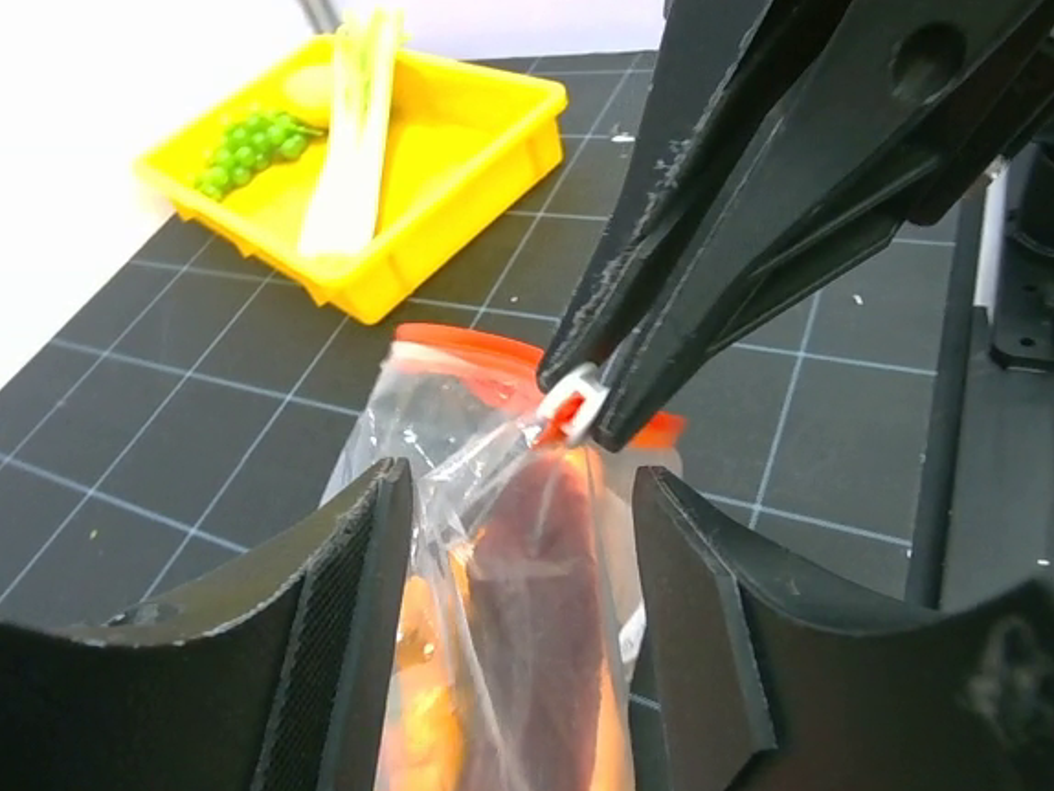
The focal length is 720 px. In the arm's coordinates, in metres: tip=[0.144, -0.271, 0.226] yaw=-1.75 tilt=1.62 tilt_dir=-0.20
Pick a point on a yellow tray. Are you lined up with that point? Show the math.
Yellow tray: pixel (509, 140)
Spot straight below the gripper: (665, 765)
Gap right in the image ≈ -0.050 m
Gap up in the image ≈ 0.404 m
Image right, in the arm's axes = (cos(yaw), sin(yaw)) = (cos(-1.75), sin(-1.75)) = (-0.178, -0.984)
Image up, in the arm's axes = (-sin(yaw), cos(yaw)) = (0.984, -0.178)
Move = gap right × image right + gap up × image up = -0.050 × (-0.178, -0.984) + 0.404 × (0.984, -0.178) = (0.406, -0.023) m
Goal = tip + move = (0.144, -0.271) + (0.406, -0.023) = (0.550, -0.294) m
Length of the move = √(0.406² + (-0.023)²) = 0.407 m
Lined up (within 0.02 m)? 0.407 ≥ 0.02, so no
